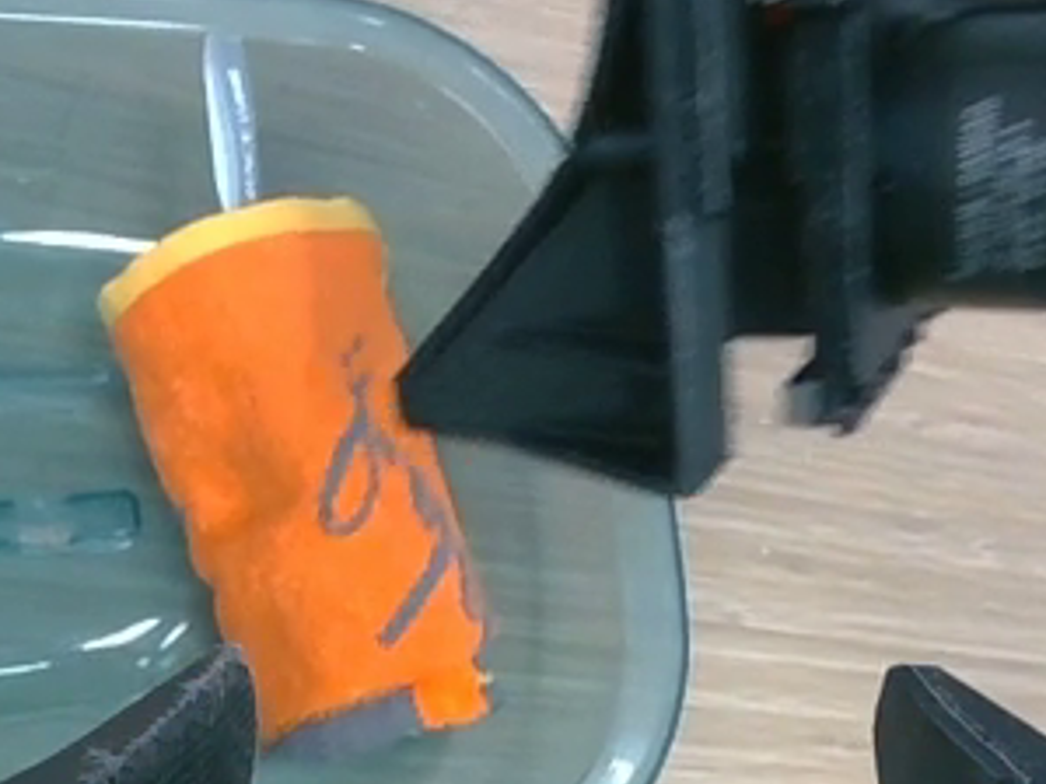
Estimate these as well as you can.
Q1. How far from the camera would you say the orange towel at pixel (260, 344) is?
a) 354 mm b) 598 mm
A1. a

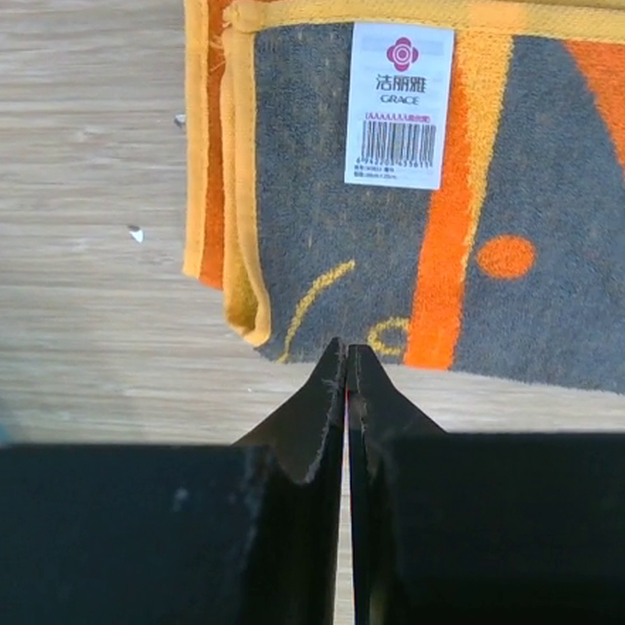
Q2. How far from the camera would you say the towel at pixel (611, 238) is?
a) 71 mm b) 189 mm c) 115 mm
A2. b

